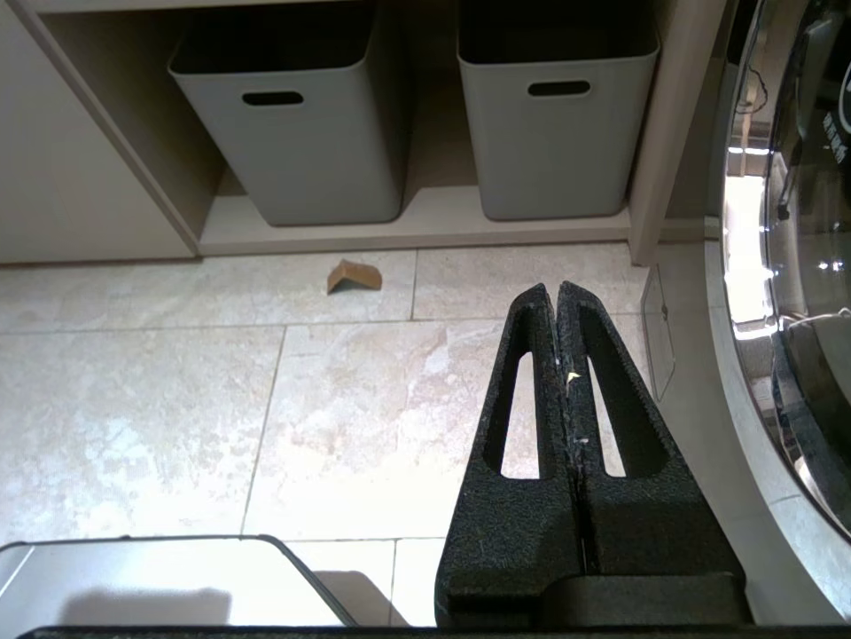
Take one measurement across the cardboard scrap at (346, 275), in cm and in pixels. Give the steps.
Physical size: about 8.2 cm
Endpoints: (328, 277), (380, 273)
Apparent size = sqrt((380 - 328)^2 + (277 - 273)^2) = 52 px
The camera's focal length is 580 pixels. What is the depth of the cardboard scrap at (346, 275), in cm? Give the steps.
Distance from the camera = focal length * physical size / apparent size = 580 * 8.2 / 52 = 91.5 cm
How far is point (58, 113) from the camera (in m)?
0.72
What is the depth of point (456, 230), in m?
0.95
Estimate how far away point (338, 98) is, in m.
0.75
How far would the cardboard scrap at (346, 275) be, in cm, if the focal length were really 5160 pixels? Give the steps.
Distance from the camera = focal length * physical size / apparent size = 5160 * 8.2 / 52 = 813.7 cm
